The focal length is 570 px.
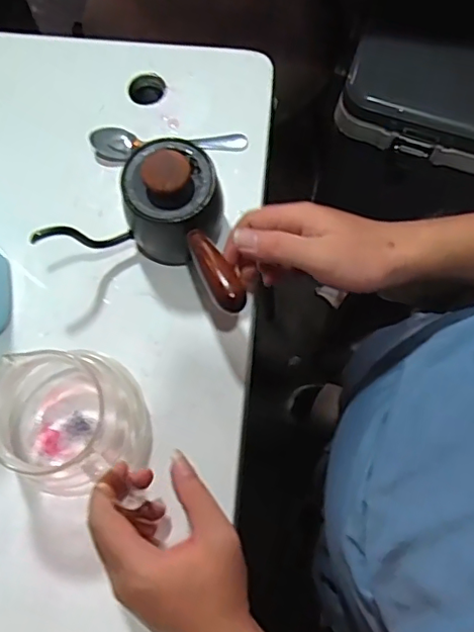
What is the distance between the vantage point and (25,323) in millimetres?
464

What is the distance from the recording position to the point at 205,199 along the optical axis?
40.7 centimetres

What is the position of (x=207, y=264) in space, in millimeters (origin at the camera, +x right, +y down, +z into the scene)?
(-21, -37, 408)

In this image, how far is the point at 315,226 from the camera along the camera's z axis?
0.390 meters

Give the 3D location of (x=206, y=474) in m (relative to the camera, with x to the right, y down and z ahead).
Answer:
(-0.023, 0.119, 0.431)

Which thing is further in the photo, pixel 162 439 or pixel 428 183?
pixel 428 183

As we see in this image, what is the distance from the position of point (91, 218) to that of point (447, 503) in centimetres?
36.1

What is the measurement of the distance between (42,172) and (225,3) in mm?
415

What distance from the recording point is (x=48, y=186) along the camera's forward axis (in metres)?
0.520

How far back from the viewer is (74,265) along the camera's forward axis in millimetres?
481

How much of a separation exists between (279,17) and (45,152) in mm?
415

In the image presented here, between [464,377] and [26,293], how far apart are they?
13.49 inches

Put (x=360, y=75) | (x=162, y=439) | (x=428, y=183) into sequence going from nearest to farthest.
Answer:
(x=162, y=439) < (x=360, y=75) < (x=428, y=183)

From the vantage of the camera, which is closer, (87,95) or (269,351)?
(87,95)

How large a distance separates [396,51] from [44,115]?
16.46 inches

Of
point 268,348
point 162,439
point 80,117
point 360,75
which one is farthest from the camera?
point 268,348

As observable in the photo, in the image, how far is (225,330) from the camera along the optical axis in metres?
0.465

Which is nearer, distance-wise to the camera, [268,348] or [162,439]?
[162,439]

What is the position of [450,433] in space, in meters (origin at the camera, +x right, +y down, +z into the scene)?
(0.116, 0.064, 0.314)

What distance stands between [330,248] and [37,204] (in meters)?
0.290

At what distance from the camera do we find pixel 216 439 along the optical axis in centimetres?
44.1

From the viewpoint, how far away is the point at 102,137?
1.635ft

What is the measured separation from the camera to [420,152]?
0.682m
